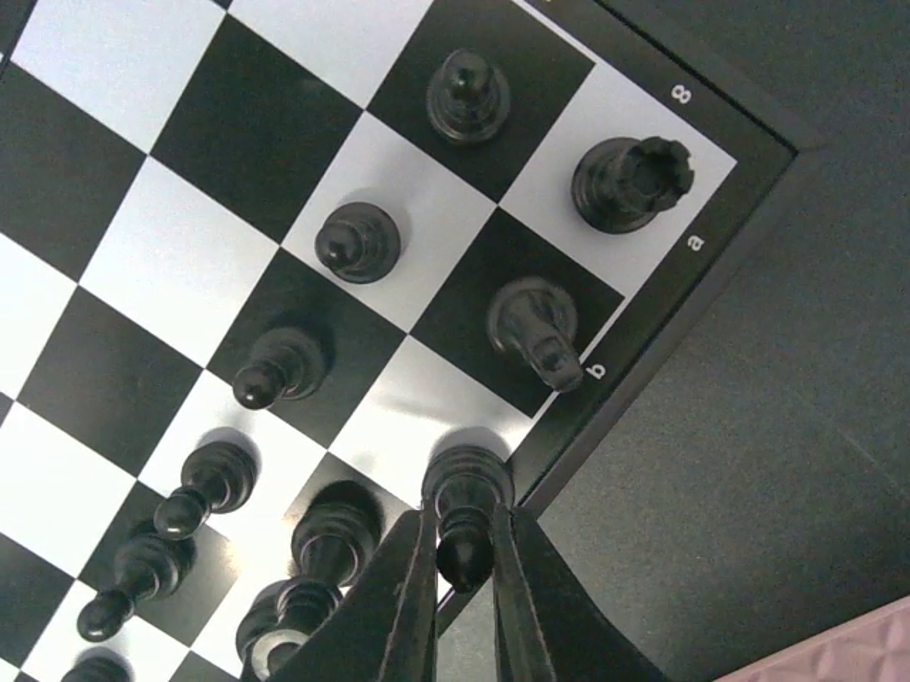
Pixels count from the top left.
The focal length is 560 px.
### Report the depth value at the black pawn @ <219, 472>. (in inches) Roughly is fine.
5

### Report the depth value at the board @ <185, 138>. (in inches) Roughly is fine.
4

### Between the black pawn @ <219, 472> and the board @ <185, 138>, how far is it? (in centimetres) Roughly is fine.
7

